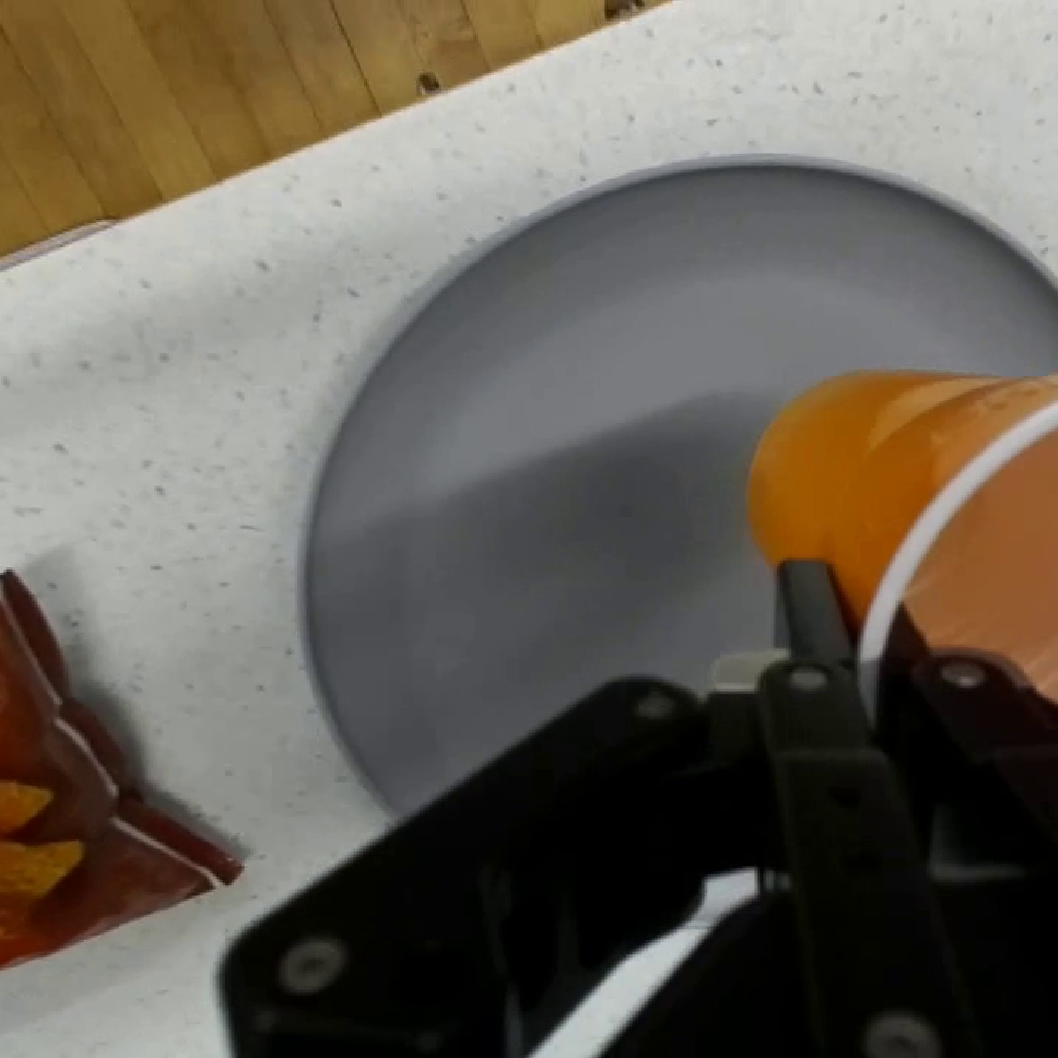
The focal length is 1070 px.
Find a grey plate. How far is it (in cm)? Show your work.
Position in the image: (537, 567)
Endpoints: (323, 696), (930, 193)
Size in pixels = √((930 − 323)² + (696 − 193)²) = 788 px
True size ≈ 23.0 cm
Distance = focal length × true size ÷ size in pixels = 1070 × 23.0 ÷ 788 = 31.2 cm
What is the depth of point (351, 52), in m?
1.038
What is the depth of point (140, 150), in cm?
104.8
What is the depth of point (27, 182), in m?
1.044
